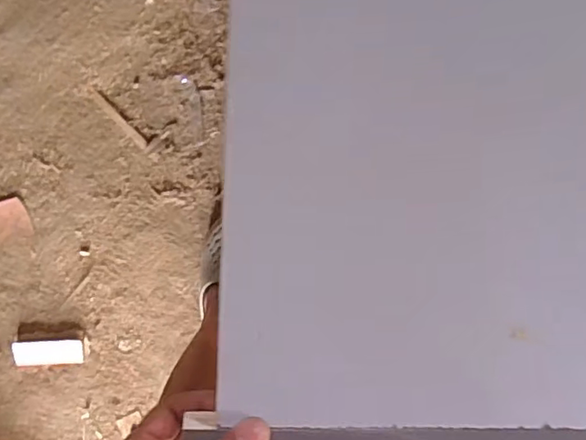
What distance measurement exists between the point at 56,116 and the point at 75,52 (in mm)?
137

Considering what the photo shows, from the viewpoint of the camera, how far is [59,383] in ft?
3.986

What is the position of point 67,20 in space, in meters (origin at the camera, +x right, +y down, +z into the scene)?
(-0.465, -0.408, 1.134)

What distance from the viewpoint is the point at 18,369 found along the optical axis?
119.3cm

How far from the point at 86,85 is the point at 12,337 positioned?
22.28 inches

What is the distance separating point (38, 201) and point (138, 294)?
289 millimetres

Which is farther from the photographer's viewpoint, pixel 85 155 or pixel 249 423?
pixel 85 155

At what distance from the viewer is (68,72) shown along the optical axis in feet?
3.745

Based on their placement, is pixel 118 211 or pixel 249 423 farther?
pixel 118 211

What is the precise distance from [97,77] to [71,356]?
603mm

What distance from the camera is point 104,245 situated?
119.0 cm

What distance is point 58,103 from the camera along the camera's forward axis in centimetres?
115.0

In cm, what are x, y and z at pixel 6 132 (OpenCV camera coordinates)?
(-59.7, -18.1, 114.1)

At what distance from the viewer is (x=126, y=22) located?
3.748 ft

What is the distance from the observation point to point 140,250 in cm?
120.1

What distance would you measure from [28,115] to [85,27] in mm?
217

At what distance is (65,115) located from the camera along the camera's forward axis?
1.157 meters

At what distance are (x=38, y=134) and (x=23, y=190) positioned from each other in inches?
4.87

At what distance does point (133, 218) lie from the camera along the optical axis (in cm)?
118.0

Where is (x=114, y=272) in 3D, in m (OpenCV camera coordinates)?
(-0.389, 0.114, 1.202)

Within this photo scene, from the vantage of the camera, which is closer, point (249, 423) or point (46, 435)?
point (249, 423)
